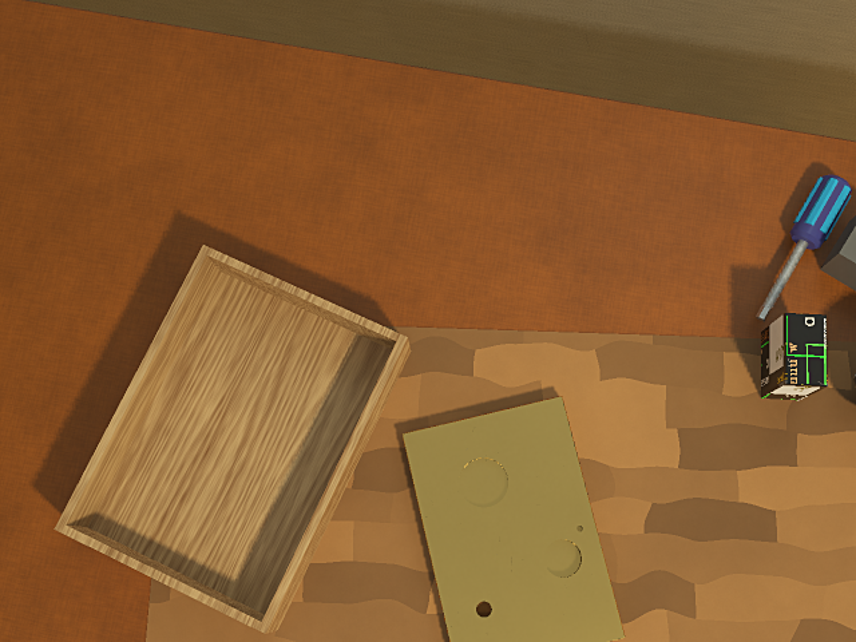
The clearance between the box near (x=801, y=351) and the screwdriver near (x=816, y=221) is 0.6 centimeters.
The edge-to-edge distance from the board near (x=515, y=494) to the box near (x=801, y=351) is 14.2 centimeters.
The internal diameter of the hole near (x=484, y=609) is 1.1 centimeters.
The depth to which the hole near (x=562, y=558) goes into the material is 0.8 centimeters.
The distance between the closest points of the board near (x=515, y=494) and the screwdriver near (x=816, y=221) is 15.4 centimeters.
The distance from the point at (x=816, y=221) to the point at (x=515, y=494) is 29.8 centimeters.
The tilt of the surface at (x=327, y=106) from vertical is 90 degrees.
